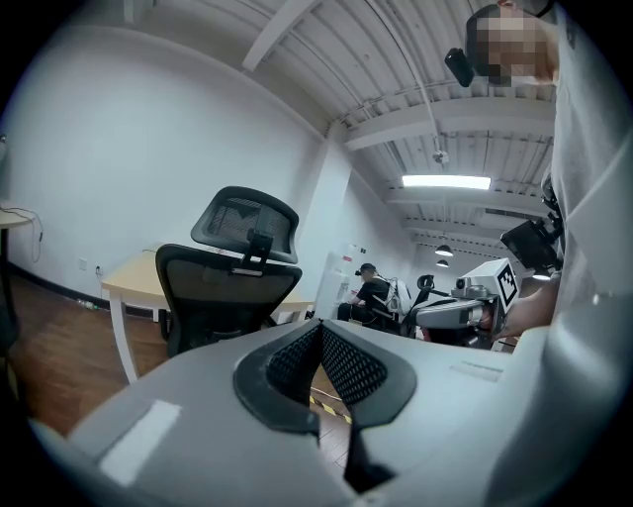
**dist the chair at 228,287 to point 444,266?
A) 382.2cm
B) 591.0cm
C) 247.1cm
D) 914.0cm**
B)

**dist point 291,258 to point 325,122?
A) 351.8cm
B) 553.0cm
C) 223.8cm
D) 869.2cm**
C)

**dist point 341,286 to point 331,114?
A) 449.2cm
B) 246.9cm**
B)

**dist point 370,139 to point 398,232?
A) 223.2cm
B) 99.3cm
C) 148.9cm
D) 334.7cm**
D)

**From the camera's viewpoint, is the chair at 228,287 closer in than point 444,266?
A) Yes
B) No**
A)

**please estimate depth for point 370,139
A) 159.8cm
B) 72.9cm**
A)

